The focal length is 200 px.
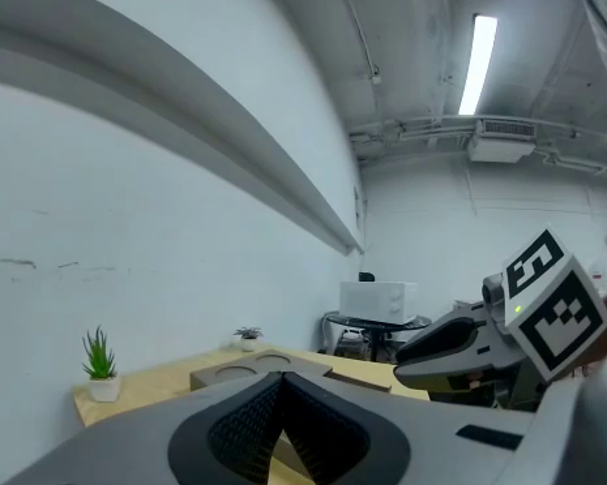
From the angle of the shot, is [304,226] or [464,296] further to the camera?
[464,296]

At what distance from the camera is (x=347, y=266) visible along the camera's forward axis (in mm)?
2600

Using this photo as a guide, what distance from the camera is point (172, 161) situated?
48.8 centimetres

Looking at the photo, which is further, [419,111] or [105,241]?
[419,111]

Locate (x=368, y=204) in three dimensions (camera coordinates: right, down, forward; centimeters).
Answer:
(116.8, -70.3, 352.0)

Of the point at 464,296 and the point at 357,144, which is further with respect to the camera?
the point at 357,144

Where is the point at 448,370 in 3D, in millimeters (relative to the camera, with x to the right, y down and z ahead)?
(128, 104, 128)

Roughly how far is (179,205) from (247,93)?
0.434 metres

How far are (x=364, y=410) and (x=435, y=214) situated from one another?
364.5 cm

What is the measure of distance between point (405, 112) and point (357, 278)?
2595mm

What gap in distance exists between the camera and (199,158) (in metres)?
0.580

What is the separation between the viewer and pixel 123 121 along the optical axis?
0.347 m

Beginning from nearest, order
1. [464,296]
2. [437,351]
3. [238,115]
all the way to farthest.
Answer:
[437,351], [238,115], [464,296]

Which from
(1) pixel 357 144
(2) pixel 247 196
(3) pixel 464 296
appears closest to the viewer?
(2) pixel 247 196

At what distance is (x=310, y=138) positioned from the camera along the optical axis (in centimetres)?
112.9

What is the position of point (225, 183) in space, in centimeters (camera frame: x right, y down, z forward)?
(-28.2, -22.5, 68.7)

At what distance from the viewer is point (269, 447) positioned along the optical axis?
68mm

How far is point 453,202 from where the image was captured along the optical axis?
2.890 metres

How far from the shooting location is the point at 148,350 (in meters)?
0.348

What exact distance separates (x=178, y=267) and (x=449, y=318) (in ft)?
1.925

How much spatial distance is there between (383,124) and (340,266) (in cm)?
210.8

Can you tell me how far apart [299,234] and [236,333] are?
79.4 centimetres

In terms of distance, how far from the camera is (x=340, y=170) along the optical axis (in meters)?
1.869
